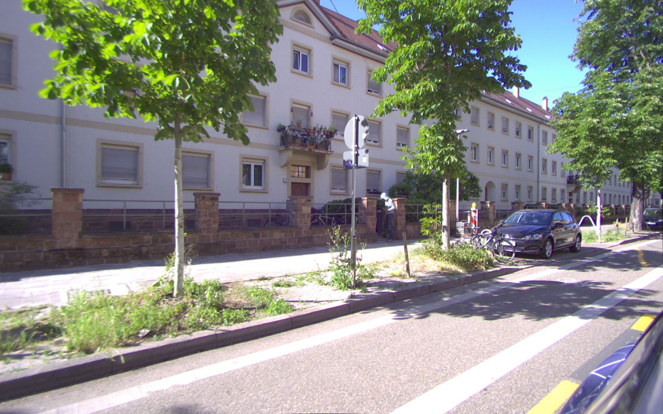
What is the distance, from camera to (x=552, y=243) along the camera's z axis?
10.4m

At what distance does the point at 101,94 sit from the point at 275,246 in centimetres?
666

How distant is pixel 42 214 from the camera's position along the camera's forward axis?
23.2ft

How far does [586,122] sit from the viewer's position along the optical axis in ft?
54.3

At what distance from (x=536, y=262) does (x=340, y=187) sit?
38.4 feet

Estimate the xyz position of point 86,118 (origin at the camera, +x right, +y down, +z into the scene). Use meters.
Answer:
(-8.56, -2.90, 12.19)

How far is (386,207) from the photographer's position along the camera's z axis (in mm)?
12611

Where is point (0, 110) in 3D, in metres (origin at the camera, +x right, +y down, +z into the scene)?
(-10.38, -2.84, 10.89)

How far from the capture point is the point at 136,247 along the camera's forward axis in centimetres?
785

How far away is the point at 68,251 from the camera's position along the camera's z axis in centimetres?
711

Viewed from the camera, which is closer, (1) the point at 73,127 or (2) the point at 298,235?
(2) the point at 298,235

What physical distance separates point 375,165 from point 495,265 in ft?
43.9

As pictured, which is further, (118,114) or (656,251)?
(656,251)

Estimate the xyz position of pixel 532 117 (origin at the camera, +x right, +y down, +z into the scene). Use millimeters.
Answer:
(20742, -8329, 34575)

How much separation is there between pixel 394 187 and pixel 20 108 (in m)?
16.7

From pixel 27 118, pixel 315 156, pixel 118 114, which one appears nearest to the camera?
pixel 118 114

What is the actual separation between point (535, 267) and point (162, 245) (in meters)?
9.27

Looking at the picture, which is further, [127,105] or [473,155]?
[473,155]

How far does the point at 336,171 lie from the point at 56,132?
41.0 feet

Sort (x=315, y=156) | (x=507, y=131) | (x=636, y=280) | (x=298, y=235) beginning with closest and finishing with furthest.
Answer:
(x=636, y=280)
(x=298, y=235)
(x=315, y=156)
(x=507, y=131)

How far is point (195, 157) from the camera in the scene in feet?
48.3

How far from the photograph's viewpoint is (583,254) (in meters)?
11.3

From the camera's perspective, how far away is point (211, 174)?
591 inches
